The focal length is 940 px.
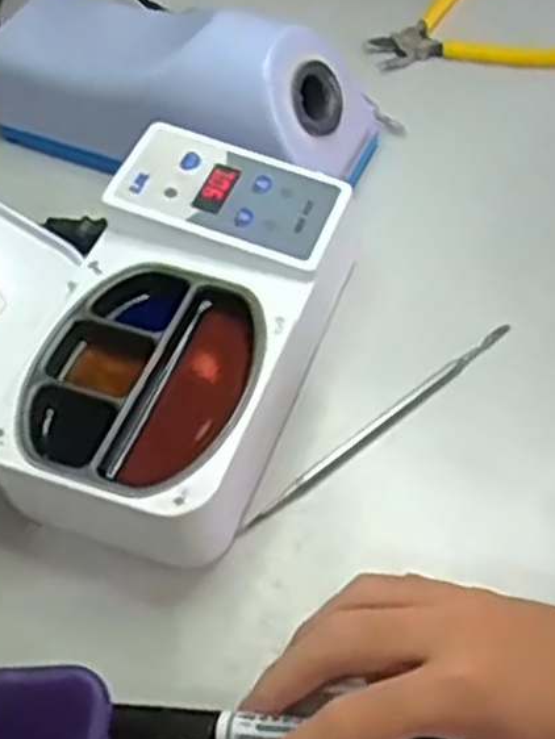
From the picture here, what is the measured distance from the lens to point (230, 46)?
0.478m

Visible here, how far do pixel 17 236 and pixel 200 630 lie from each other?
8.21 inches

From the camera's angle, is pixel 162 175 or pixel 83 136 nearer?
pixel 162 175

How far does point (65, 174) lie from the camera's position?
55.8cm

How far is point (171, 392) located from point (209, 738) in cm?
14.0

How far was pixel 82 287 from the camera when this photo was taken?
1.443ft

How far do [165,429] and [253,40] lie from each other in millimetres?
211

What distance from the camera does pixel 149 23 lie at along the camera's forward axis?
1.632 ft

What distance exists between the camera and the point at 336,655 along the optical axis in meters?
0.346

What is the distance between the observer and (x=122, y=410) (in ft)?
1.332

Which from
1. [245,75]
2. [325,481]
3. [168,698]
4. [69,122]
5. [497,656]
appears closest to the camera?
[497,656]

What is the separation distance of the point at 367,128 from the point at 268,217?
0.128m

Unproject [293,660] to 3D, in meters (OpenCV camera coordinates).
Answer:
(0.007, 0.106, 0.356)

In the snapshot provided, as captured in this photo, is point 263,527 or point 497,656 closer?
point 497,656

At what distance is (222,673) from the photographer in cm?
38.9

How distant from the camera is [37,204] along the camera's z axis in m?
0.552

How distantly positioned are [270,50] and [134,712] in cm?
31.5

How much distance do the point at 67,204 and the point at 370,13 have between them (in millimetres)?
933

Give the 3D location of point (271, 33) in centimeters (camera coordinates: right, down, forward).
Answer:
(-0.4, -17.6, 47.9)

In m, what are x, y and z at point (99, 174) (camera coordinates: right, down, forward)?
(-0.104, -0.115, 0.552)

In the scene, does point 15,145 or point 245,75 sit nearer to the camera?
point 245,75

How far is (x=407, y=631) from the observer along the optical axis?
342 mm

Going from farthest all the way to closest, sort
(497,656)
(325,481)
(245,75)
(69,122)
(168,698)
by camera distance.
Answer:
1. (69,122)
2. (245,75)
3. (325,481)
4. (168,698)
5. (497,656)
